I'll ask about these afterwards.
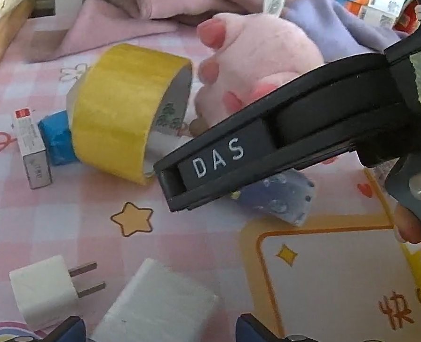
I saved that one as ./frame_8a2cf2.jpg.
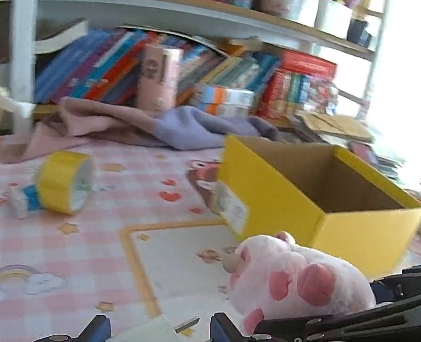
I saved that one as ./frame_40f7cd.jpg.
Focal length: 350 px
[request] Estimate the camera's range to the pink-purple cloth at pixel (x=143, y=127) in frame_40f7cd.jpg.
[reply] ~691 millimeters
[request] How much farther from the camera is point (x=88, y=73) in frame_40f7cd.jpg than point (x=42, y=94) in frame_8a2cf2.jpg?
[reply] 480 millimeters
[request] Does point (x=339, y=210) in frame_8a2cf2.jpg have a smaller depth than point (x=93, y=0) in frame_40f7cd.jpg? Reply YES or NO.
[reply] YES
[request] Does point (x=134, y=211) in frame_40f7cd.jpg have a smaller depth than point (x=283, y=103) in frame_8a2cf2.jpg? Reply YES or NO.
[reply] NO
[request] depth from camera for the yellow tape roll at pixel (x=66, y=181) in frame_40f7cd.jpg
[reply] ~401 millimeters
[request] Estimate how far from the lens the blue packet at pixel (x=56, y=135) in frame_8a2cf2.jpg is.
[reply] ~212 millimeters
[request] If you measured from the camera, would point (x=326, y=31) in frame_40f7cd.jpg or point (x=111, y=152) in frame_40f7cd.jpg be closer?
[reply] point (x=111, y=152) in frame_40f7cd.jpg
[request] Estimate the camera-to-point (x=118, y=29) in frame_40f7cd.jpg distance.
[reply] ~762 millimeters
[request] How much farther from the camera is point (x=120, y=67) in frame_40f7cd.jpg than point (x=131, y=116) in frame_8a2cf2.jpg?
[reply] 614 millimeters
